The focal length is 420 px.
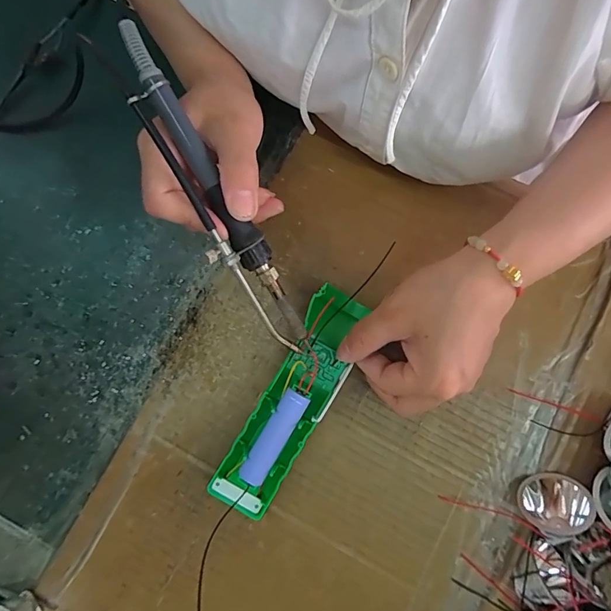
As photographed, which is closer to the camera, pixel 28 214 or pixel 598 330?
pixel 598 330

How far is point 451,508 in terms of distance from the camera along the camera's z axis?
0.974 ft

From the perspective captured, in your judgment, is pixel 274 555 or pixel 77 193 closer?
pixel 274 555

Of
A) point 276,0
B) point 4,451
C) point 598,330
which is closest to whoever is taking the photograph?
point 276,0

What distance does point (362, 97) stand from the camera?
0.779 feet

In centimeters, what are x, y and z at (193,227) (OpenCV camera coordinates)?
(-6.3, -4.6, 23.9)

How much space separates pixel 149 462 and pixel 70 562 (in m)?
0.076

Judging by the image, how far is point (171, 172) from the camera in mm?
227

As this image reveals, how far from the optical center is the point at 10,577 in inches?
12.02

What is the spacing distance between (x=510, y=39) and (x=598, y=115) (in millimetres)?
96

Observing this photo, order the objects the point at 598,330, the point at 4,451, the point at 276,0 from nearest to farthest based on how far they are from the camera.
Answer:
the point at 276,0, the point at 598,330, the point at 4,451

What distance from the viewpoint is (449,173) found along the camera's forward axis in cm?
27.2

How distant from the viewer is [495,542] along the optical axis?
29.0 centimetres

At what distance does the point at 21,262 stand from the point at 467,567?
1.291 feet

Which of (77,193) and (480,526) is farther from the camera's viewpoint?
(77,193)

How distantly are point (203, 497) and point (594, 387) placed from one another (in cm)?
28.3

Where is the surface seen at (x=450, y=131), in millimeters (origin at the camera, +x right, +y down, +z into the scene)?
(86, -104, 234)

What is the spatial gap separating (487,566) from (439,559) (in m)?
0.032

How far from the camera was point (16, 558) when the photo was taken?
1.008 ft

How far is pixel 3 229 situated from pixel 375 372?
308mm

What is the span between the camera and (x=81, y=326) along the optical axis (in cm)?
33.0

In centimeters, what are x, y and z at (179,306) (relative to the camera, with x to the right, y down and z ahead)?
(-9.6, -0.2, 32.9)

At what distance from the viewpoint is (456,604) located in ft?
0.947
